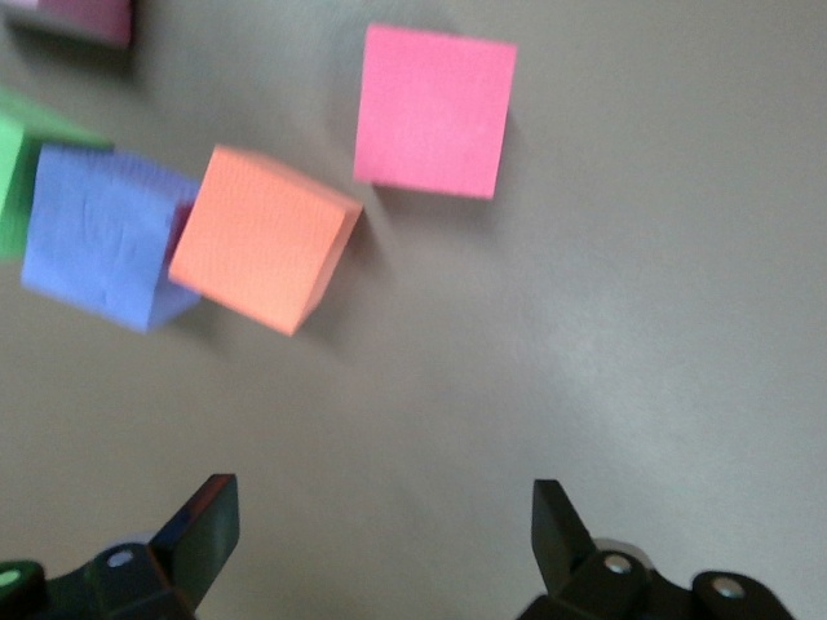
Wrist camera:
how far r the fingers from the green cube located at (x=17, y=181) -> Looks like 20 cm.
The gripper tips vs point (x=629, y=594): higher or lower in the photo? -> The gripper tips are higher in the photo.
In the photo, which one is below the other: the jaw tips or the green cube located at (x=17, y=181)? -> In the photo, the jaw tips are below the green cube located at (x=17, y=181).
